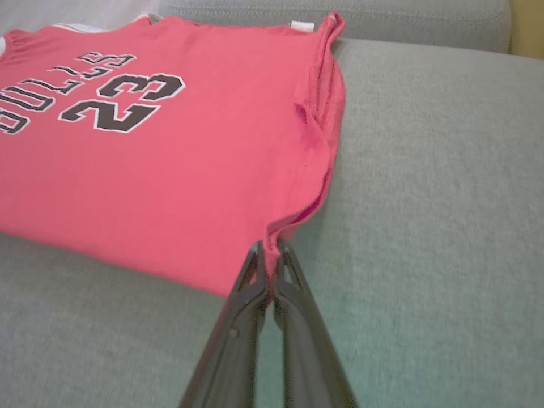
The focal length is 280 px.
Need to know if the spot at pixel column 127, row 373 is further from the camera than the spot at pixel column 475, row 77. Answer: no
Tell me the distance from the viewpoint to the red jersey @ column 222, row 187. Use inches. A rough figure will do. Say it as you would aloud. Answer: seven inches
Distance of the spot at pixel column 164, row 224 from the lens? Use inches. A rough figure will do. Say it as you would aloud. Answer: six inches
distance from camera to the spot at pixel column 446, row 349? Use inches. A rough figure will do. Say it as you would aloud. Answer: six inches
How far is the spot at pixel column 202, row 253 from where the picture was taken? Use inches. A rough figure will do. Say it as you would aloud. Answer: six inches
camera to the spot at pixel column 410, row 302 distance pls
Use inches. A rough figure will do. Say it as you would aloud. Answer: six inches
